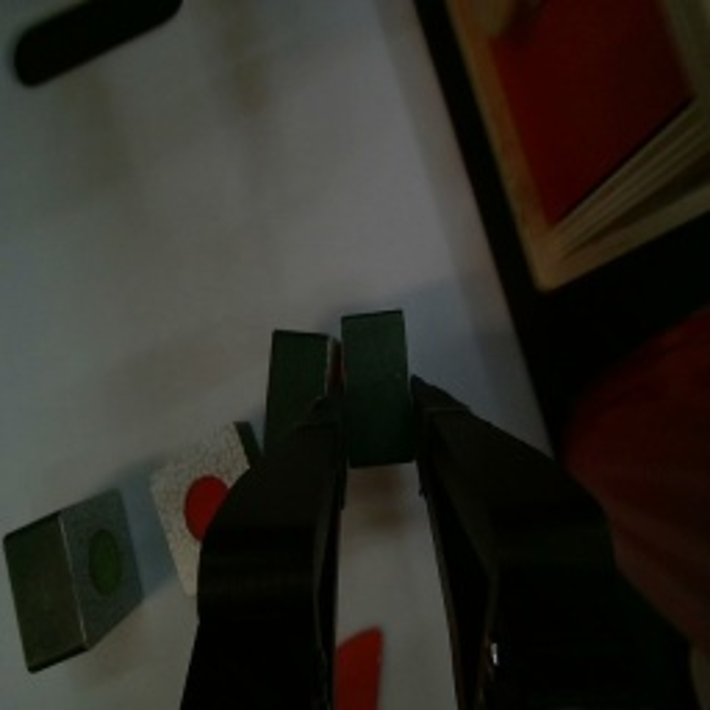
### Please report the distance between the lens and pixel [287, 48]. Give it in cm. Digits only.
19.0

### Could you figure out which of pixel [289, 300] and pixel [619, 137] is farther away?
pixel [289, 300]

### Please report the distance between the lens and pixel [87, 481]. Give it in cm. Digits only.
18.1

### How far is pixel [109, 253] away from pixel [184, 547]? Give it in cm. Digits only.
10.0

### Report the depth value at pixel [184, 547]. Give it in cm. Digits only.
16.0

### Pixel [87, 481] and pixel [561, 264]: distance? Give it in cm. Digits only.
20.9

